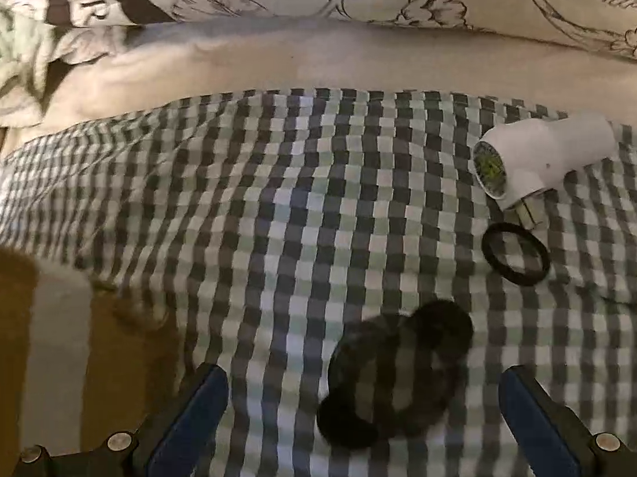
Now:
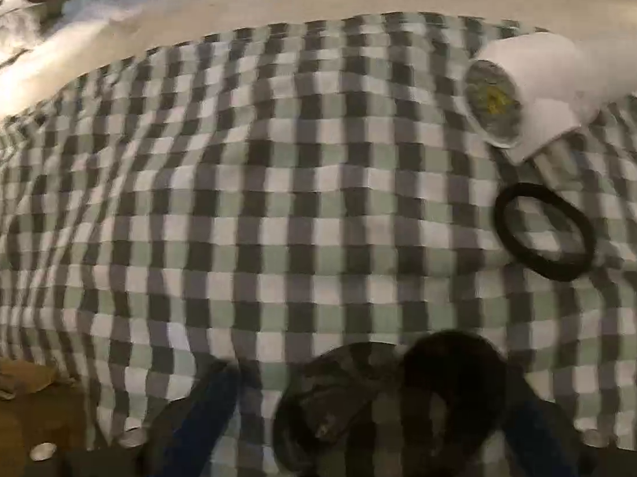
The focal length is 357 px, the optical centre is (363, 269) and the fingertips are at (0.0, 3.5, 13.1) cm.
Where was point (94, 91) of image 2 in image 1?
[197, 114]
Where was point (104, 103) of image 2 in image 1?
[211, 128]
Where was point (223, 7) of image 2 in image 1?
[300, 60]
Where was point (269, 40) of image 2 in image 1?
[342, 102]
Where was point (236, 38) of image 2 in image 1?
[317, 95]
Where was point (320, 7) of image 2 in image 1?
[377, 74]
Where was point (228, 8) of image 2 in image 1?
[304, 62]
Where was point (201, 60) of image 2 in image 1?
[289, 109]
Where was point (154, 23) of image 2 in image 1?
[240, 62]
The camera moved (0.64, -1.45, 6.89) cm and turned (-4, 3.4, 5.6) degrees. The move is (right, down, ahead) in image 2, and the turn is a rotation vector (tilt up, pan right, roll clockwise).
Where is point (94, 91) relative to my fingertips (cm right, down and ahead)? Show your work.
Match in image 1: (197, 114)
Lens distortion: too large to triangulate
Depth by eye ≈ 14.2 cm
Right of the camera ≈ -15.4 cm
Down from the camera ≈ -10.3 cm
Offset = (right, down, depth) − fingertips = (-15.4, -10.3, 14.2) − (0.0, 3.5, 13.1) = (-15.4, -13.8, 1.1) cm
If I closed now, would that point be between the fingertips? no
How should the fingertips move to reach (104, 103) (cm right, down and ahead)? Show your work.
Match in image 1: (211, 128)
Lens distortion: too large to triangulate
Depth by eye ≈ 13.8 cm
Right of the camera ≈ -13.8 cm
Down from the camera ≈ -8.9 cm
Offset = (right, down, depth) − fingertips = (-13.8, -8.9, 13.8) − (0.0, 3.5, 13.1) = (-13.8, -12.4, 0.7) cm
If I closed now, would that point be between the fingertips? no
